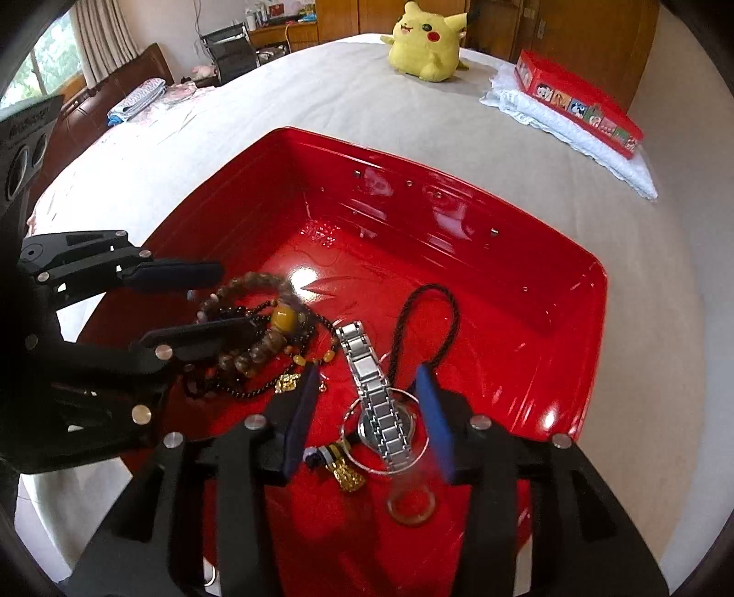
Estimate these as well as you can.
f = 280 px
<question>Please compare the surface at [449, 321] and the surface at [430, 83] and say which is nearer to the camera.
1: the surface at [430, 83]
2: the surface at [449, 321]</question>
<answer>2</answer>
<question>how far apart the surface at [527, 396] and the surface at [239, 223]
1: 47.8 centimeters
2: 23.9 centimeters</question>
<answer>2</answer>
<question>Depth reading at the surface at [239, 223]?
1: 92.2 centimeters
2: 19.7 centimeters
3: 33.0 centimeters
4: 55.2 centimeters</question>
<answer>2</answer>
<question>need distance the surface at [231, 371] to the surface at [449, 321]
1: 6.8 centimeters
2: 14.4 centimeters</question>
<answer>2</answer>
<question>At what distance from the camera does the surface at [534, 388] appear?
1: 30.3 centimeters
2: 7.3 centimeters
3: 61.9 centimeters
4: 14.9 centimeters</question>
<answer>4</answer>
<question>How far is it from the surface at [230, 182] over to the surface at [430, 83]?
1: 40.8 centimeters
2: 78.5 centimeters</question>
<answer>1</answer>
